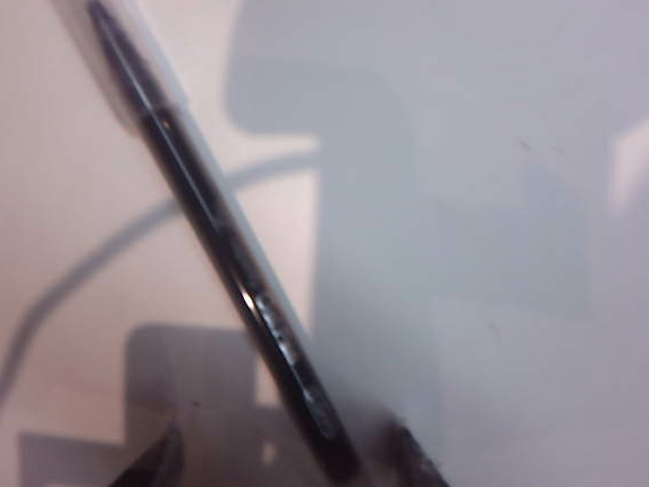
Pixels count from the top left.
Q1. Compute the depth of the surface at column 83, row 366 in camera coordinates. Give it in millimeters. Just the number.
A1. 120

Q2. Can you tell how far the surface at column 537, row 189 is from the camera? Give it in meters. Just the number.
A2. 0.094

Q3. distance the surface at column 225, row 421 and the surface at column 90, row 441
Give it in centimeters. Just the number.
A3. 3.4

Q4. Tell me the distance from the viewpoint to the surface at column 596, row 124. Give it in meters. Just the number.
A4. 0.090

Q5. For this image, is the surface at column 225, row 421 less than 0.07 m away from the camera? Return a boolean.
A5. false

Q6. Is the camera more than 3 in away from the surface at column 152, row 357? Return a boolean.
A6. true

